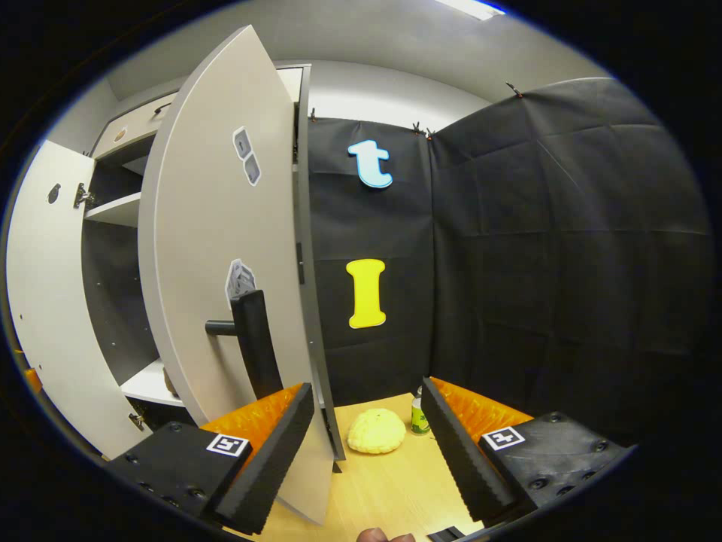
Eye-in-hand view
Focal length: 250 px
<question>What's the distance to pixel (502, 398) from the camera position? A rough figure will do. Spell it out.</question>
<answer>Seventy-two centimetres.</answer>
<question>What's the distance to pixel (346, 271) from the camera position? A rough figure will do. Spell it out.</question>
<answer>One hundred three centimetres.</answer>
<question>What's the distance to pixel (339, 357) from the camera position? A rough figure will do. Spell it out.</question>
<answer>One hundred three centimetres.</answer>
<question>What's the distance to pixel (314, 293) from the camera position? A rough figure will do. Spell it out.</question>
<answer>Thirty-five centimetres.</answer>
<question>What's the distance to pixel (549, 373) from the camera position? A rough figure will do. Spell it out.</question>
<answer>Fifty-five centimetres.</answer>
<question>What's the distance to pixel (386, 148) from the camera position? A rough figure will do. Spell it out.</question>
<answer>One hundred seven centimetres.</answer>
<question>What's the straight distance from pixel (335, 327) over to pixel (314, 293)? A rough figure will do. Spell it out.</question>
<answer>Seventy-one centimetres.</answer>
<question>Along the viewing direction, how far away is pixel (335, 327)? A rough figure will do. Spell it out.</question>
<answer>One hundred two centimetres.</answer>
